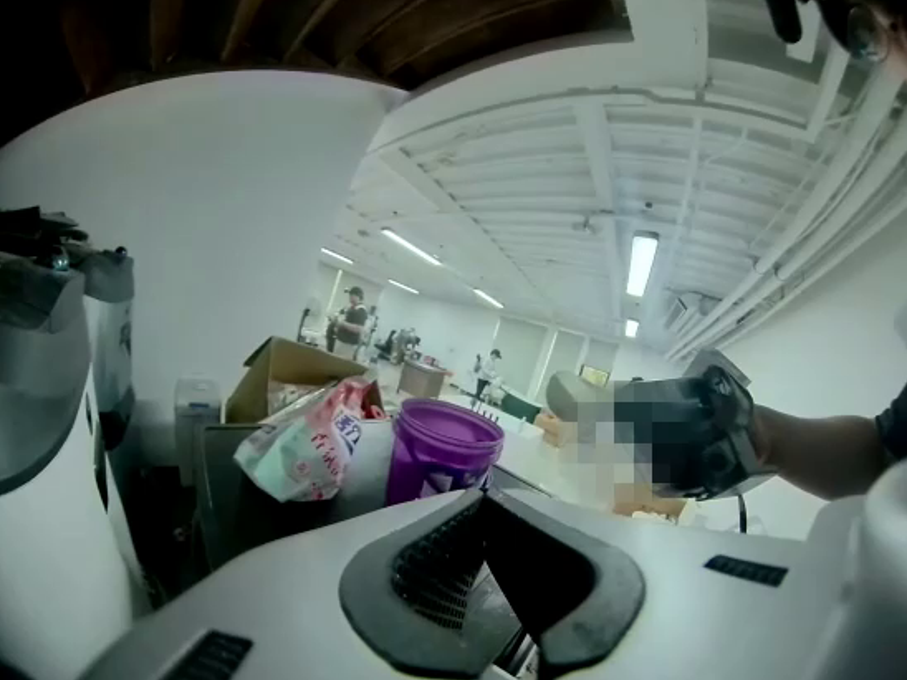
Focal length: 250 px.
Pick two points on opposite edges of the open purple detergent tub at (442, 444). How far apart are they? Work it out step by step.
Actual size ≈ 13.7 cm
Edges: (393, 450), (495, 460)
Size in the image = √((495 - 393)² + (460 - 450)²) = 102 px
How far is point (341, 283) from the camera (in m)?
4.273
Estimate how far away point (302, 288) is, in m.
1.133
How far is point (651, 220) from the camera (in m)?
1.497
